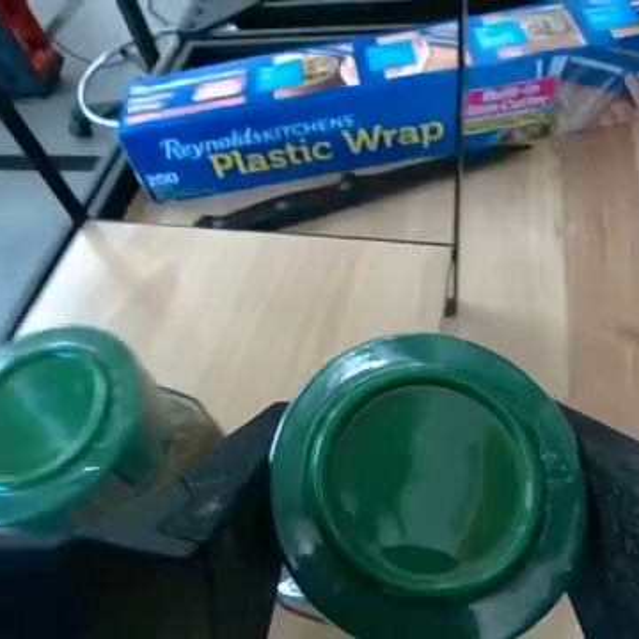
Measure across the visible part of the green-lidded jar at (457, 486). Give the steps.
True size ≈ 4.3 cm
Edge pixels: (272, 486), (584, 486)
Size in pixels = 584 - 272 = 312 px
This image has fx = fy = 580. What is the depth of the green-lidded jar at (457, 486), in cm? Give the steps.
Distance = focal length · true size / size in pixels = 580 · 4.3 / 312 = 8.0 cm
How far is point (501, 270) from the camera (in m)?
0.311
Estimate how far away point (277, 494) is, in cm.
7.7
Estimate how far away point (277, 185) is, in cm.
37.0
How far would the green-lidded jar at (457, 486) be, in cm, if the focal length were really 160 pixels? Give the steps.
Distance = focal length · true size / size in pixels = 160 · 4.3 / 312 = 2.2 cm
